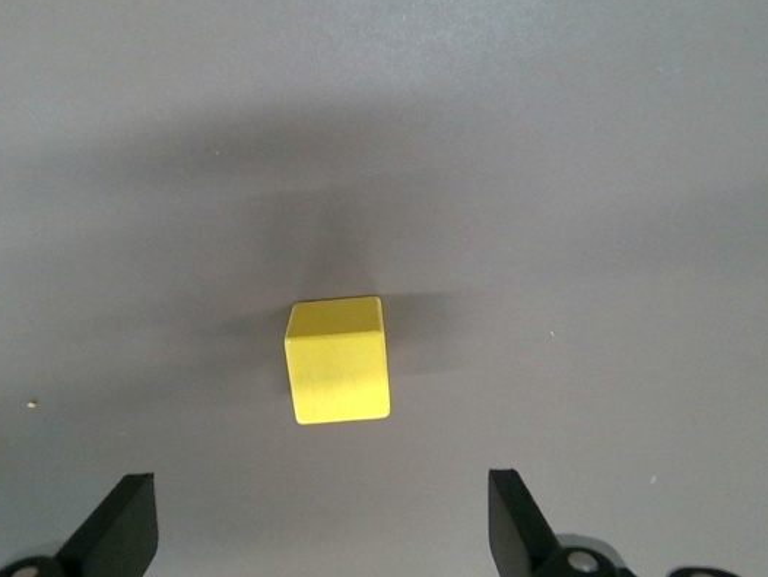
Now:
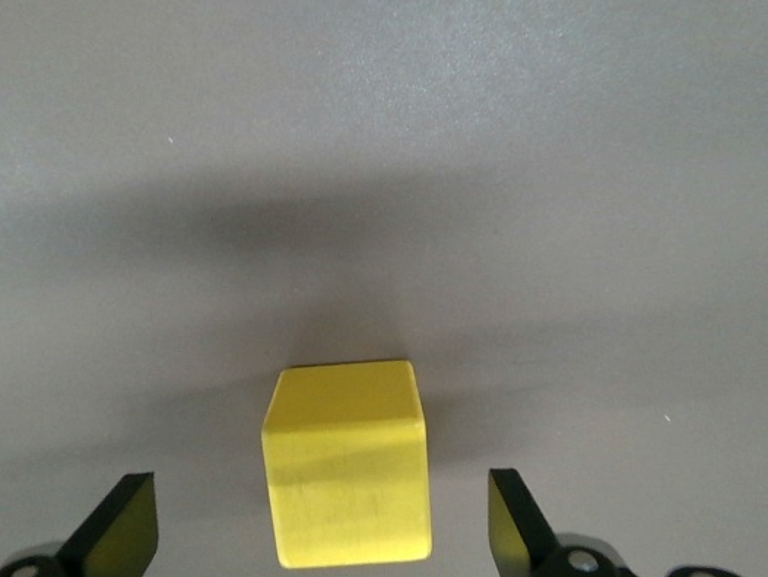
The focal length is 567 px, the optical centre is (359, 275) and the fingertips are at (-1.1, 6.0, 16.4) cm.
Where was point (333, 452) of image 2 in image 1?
[329, 353]
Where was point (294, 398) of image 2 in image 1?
[303, 320]
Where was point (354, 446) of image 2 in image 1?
[341, 349]
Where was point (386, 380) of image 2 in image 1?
[362, 309]
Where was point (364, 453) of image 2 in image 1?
[348, 354]
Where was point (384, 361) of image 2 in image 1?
[362, 297]
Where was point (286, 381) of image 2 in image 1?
[298, 309]
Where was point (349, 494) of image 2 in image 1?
[339, 378]
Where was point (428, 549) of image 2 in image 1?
[388, 411]
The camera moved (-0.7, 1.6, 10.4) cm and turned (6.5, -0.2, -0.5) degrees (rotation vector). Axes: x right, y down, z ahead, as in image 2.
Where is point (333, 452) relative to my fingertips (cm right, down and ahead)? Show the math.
Same point in image 1: (329, 353)
Lens distortion: small, but the point shifts too little to triangulate reliably
Depth ≈ 17.1 cm
Right of the camera = (x − centre x) × depth ÷ focal length = (333 − 359) × 17.1 ÷ 567 = -0.8 cm
Down from the camera = (y − centre y) × depth ÷ focal length = (452 − 275) × 17.1 ÷ 567 = 5.3 cm
From the fingertips = (right, down, depth) − fingertips = (-0.8, 5.3, 17.1) − (-1.1, 6.0, 16.4) = (0.3, -0.7, 0.7) cm
Between the fingers? maybe
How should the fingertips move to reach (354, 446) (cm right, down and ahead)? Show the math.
Same point in image 1: (341, 349)
Lens distortion: small, but the point shifts too little to triangulate reliably
Depth ≈ 17.0 cm
Right of the camera = (x − centre x) × depth ÷ focal length = (354 − 359) × 17.0 ÷ 567 = -0.1 cm
Down from the camera = (y − centre y) × depth ÷ focal length = (446 − 275) × 17.0 ÷ 567 = 5.1 cm
From the fingertips = (right, down, depth) − fingertips = (-0.1, 5.1, 17.0) − (-1.1, 6.0, 16.4) = (1.0, -0.9, 0.6) cm
Between the fingers? maybe
